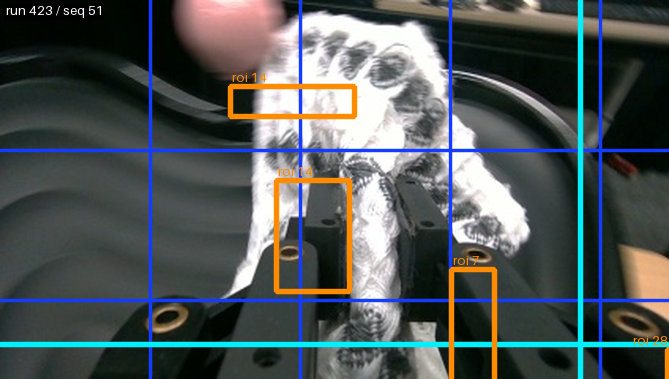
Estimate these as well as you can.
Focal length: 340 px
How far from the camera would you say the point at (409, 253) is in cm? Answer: Depth: 8.0 cm.
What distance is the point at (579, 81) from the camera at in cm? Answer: Estimated at 129.8 cm.
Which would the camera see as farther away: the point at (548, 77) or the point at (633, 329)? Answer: Farther: the point at (548, 77)
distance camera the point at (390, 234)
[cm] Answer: Roughly 8.7 cm from the viewpoint.
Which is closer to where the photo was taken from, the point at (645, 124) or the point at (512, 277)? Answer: It looks like the point at (512, 277) is nearer.
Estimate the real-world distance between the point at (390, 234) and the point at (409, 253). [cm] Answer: ~0.9 cm
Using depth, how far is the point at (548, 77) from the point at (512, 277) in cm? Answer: 157.9 cm
